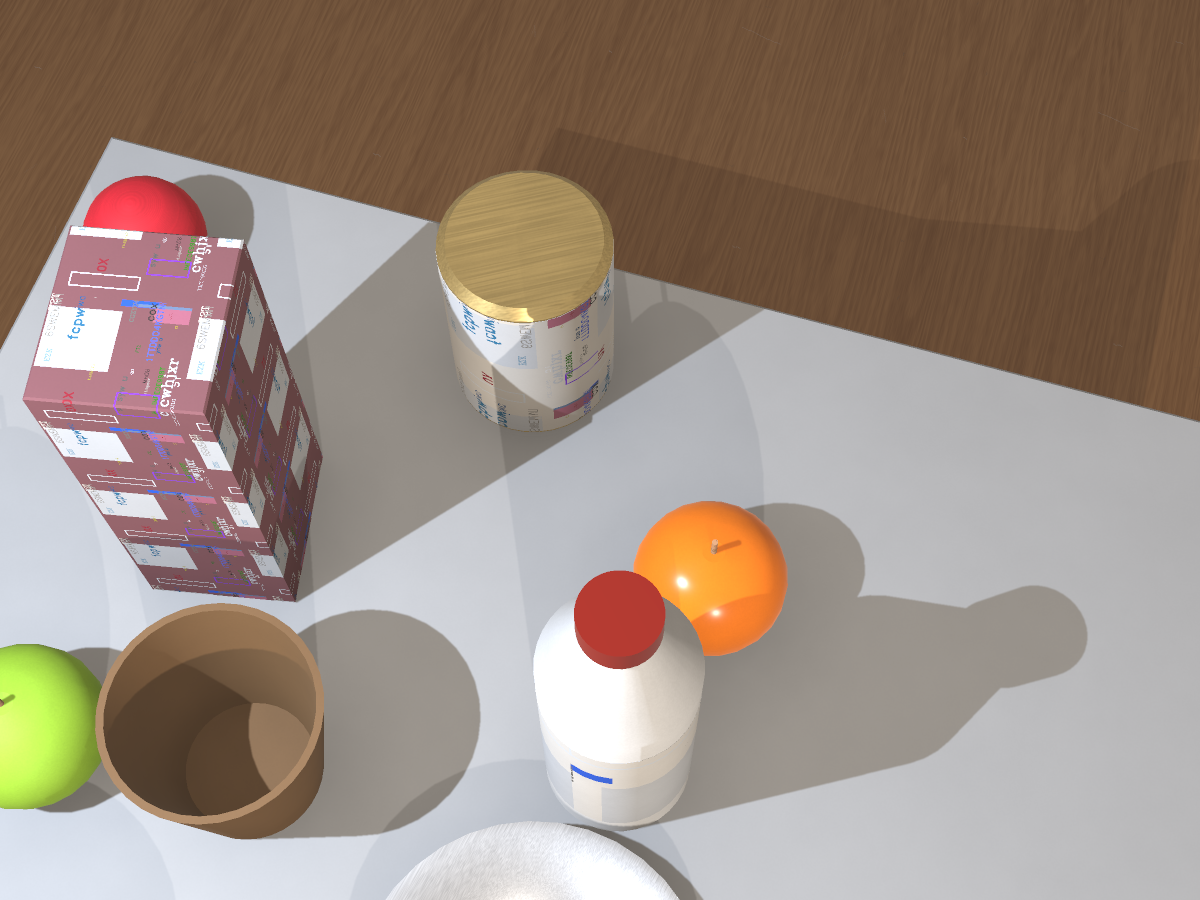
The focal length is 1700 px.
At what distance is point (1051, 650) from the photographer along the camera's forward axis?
73.7 cm

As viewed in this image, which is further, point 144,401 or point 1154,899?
point 1154,899

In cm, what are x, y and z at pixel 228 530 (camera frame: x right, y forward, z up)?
(-14.8, 67.8, -3.2)

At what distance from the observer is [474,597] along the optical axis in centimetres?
75.0

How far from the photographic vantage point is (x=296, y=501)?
73.3 centimetres

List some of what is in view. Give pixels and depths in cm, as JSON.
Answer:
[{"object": "can", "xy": [529, 298], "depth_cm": 68.8}, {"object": "cup", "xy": [215, 721], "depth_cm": 72.2}]

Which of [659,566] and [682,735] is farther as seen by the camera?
[659,566]

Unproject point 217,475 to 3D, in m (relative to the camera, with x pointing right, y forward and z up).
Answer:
(-0.142, 0.628, -0.009)

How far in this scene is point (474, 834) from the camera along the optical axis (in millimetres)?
691

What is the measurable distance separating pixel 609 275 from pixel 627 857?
0.781 ft

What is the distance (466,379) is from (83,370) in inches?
8.35

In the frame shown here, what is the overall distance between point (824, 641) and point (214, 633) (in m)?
0.26

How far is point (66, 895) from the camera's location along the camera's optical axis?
0.69 meters

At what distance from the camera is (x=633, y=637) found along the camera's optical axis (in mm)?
551

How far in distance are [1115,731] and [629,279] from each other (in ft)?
1.00

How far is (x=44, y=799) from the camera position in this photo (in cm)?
67.9

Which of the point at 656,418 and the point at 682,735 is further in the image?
the point at 656,418

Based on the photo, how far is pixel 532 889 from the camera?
688 millimetres
